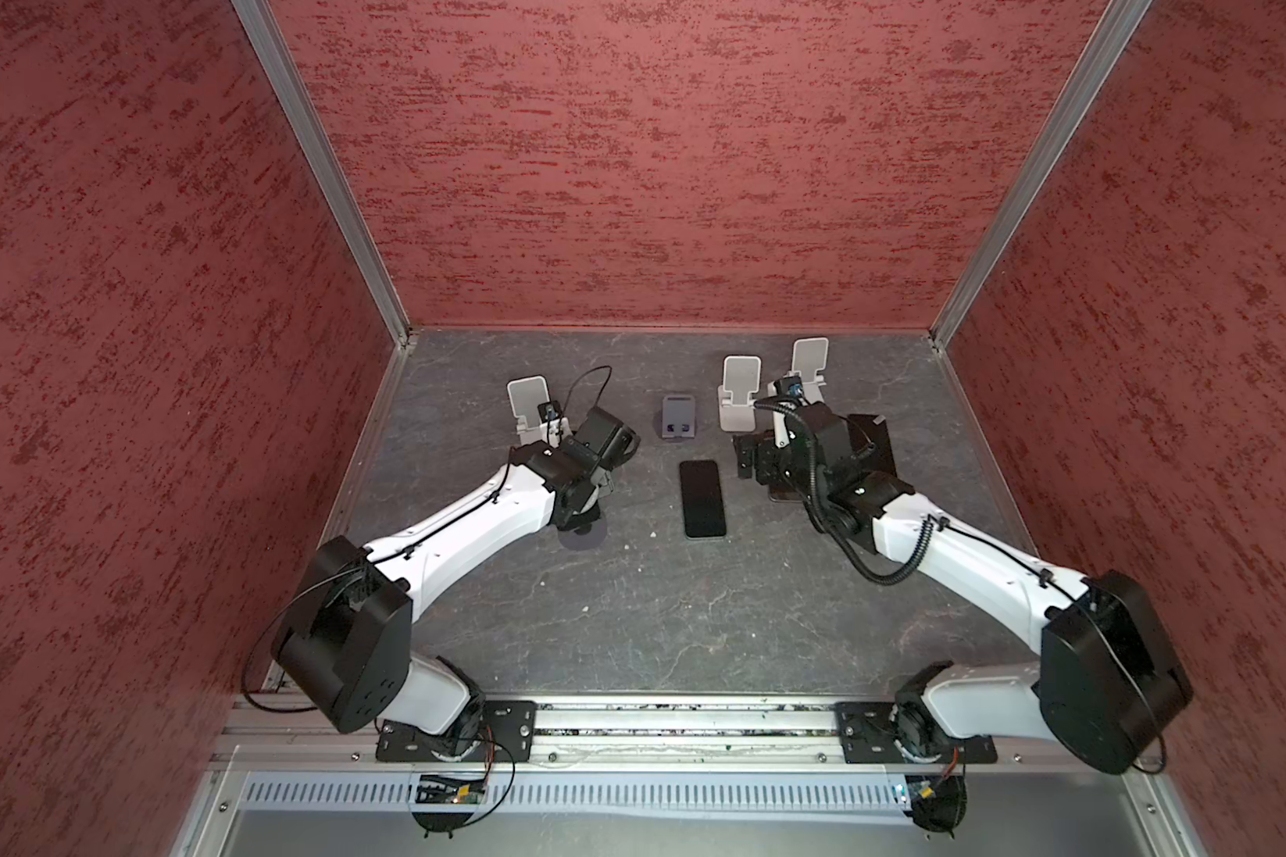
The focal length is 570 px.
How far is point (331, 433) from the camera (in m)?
1.02
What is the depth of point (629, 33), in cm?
80.0
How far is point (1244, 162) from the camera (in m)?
0.64
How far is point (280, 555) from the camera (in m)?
0.88
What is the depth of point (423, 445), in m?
1.05
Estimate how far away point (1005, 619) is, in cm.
48.8
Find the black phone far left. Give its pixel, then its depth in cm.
(707, 518), 95.1 cm
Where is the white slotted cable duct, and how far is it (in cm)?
(638, 802), 71.6 cm
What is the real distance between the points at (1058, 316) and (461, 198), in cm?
103.7
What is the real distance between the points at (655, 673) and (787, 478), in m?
0.34
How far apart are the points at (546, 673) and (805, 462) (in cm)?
48.4
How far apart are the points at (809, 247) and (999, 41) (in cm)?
41.2
